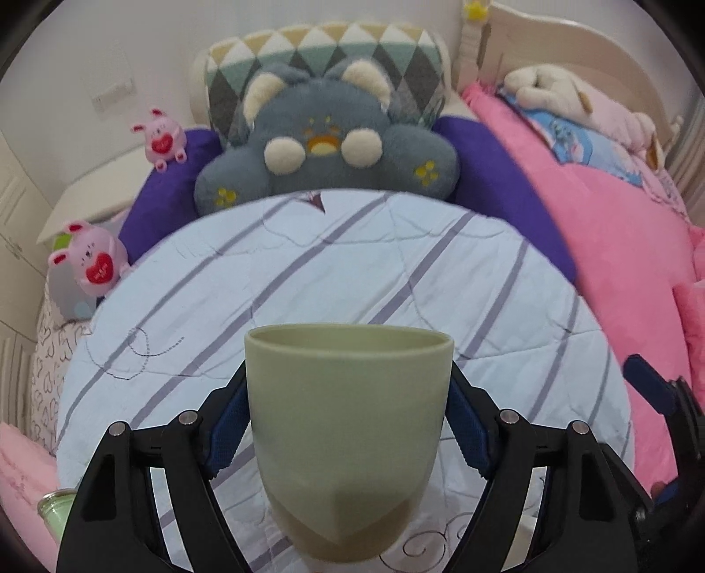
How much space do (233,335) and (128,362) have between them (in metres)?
0.100

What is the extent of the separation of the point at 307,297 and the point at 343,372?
11.6cm

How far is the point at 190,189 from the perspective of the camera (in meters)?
0.511

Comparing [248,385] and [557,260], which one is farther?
[557,260]

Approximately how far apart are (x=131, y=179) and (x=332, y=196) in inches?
37.37

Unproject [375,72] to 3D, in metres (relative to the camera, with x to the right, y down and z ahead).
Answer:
(0.070, -0.519, 0.491)

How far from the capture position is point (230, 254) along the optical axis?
199mm

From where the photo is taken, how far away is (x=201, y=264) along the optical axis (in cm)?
19.5

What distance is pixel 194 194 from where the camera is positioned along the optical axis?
1.724ft

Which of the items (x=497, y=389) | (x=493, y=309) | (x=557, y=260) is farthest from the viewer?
(x=557, y=260)

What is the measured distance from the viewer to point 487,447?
0.062 m

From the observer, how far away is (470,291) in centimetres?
17.8

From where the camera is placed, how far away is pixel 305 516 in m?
0.074

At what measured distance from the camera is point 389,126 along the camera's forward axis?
0.560 meters

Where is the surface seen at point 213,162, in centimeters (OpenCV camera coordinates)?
(-31.6, -30.4, 54.0)

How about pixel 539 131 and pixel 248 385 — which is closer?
pixel 248 385

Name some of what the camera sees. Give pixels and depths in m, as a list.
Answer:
- striped quilt (308, 273): 0.189 m

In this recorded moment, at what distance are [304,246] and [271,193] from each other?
45.6 centimetres
